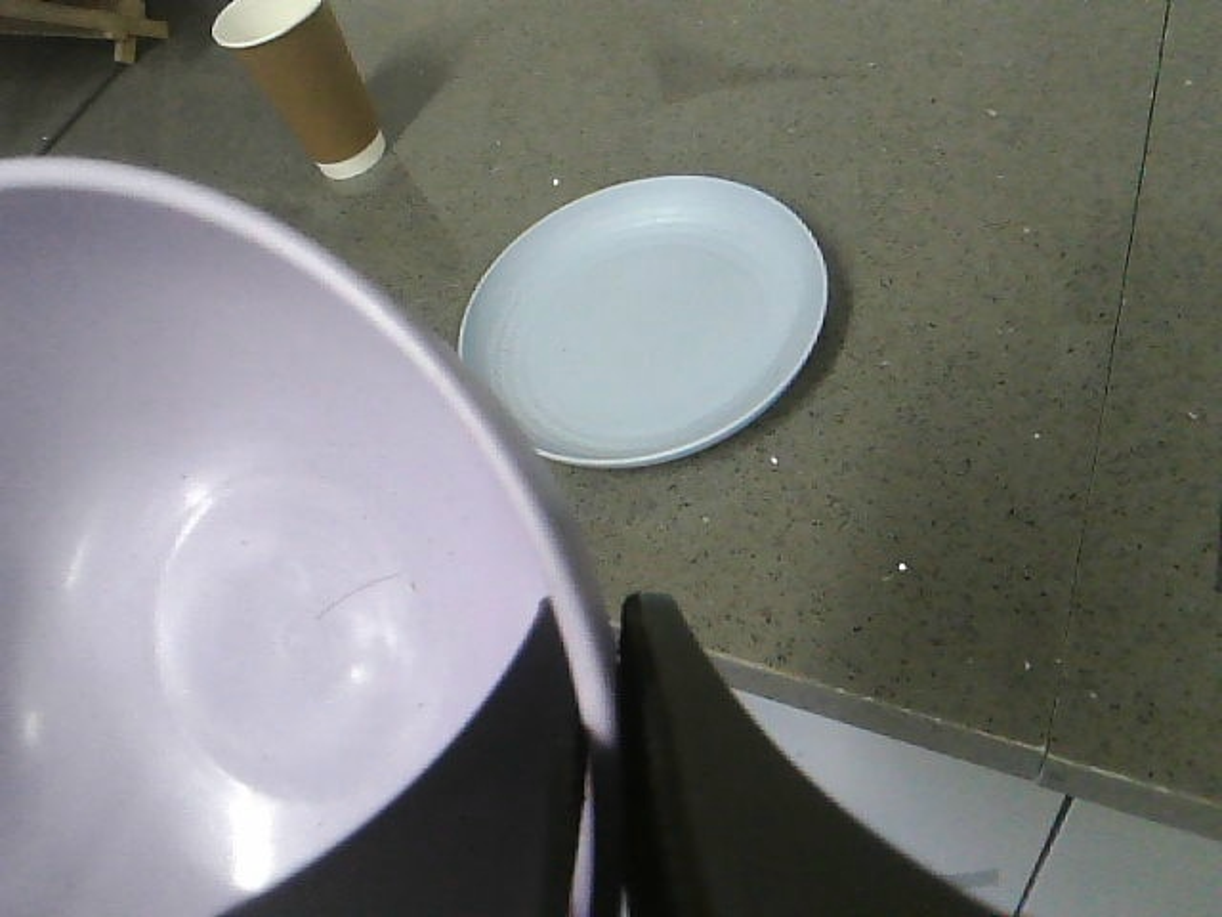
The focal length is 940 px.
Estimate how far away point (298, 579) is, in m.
0.156
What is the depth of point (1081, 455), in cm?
45.6
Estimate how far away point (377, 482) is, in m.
0.147
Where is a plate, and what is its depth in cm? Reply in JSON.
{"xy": [642, 323], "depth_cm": 57.0}
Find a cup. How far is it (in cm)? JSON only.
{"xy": [291, 46], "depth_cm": 66.0}
